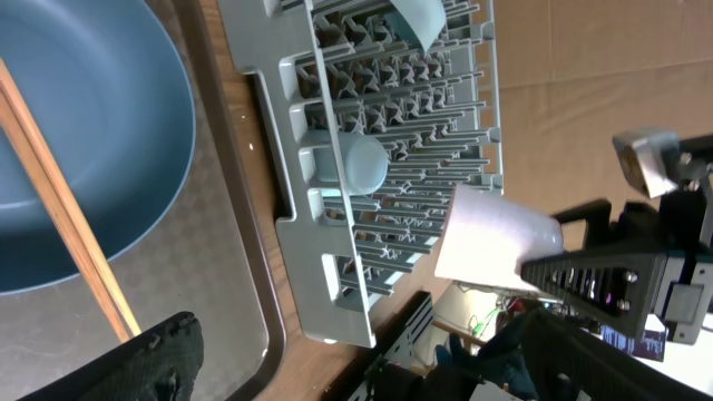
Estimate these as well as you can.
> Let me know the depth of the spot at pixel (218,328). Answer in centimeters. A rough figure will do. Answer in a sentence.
Along the camera's viewing axis, the spot at pixel (218,328) is 34 centimeters out.
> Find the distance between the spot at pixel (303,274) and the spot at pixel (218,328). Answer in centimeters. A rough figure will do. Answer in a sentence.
The spot at pixel (218,328) lies at a distance from the spot at pixel (303,274) of about 10 centimeters.
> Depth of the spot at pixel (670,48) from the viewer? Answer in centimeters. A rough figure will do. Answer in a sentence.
Seen from the camera, the spot at pixel (670,48) lies at a depth of 64 centimeters.
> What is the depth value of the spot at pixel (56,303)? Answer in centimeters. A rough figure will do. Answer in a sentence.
Seen from the camera, the spot at pixel (56,303) lies at a depth of 24 centimeters.
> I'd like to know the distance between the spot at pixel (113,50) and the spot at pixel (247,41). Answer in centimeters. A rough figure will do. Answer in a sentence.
The direct distance between the spot at pixel (113,50) and the spot at pixel (247,41) works out to 11 centimeters.
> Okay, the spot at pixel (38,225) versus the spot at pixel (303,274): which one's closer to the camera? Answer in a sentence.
Between the spot at pixel (303,274) and the spot at pixel (38,225), the nearer to the camera turns out to be the spot at pixel (38,225).
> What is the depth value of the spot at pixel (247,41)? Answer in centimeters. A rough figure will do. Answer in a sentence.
From the lens, the spot at pixel (247,41) is about 32 centimeters away.
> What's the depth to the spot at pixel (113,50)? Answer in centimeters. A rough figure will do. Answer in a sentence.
The distance between the lens and the spot at pixel (113,50) is 25 centimeters.
